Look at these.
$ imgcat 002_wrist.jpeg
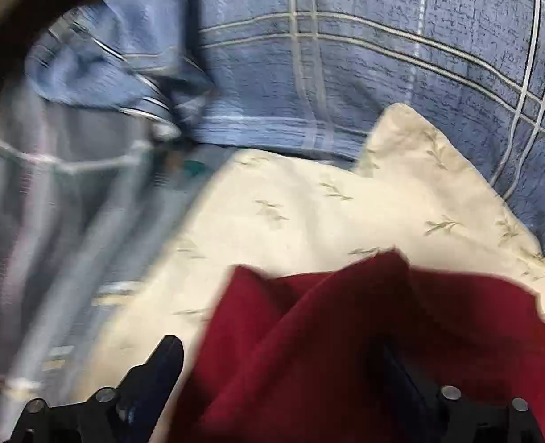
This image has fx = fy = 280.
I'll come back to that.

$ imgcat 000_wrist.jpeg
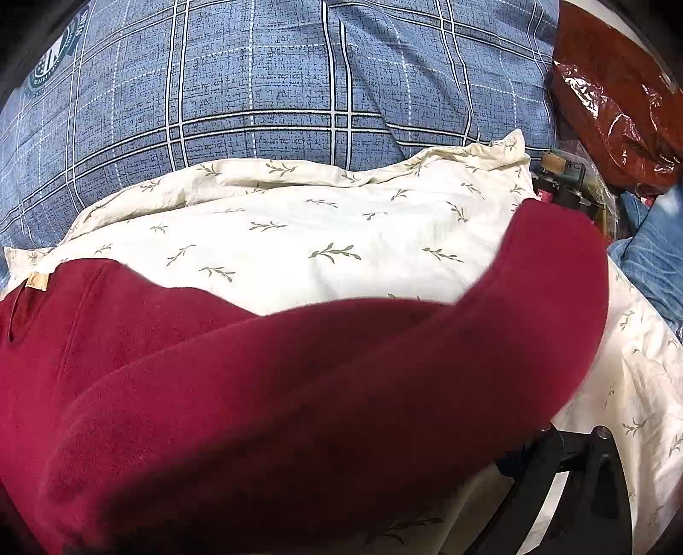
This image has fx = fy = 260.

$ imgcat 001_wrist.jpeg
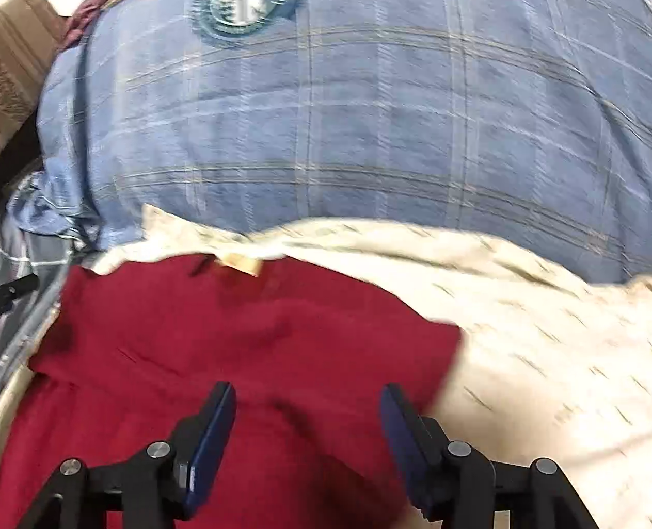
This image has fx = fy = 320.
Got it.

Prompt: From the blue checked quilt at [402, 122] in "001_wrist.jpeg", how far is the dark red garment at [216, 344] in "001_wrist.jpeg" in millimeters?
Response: Around 257 mm

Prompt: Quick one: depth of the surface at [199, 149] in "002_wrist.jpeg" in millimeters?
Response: Around 248 mm

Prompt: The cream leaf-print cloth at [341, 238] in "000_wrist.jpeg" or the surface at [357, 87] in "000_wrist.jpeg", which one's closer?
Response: The cream leaf-print cloth at [341, 238] in "000_wrist.jpeg"

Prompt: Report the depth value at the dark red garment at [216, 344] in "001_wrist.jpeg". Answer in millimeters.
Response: Around 234 mm

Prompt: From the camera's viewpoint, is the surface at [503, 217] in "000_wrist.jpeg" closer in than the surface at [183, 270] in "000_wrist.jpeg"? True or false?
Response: False

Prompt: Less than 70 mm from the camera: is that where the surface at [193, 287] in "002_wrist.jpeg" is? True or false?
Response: False

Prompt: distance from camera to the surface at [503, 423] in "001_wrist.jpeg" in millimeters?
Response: Around 164 mm

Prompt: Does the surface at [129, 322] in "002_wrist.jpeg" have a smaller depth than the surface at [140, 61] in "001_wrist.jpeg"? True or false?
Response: True

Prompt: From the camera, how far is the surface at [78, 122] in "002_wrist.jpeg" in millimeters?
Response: Around 198 mm

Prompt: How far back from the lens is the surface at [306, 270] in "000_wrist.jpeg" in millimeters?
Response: Around 132 mm

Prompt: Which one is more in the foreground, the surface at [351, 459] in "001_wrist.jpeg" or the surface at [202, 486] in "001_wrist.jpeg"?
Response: The surface at [202, 486] in "001_wrist.jpeg"

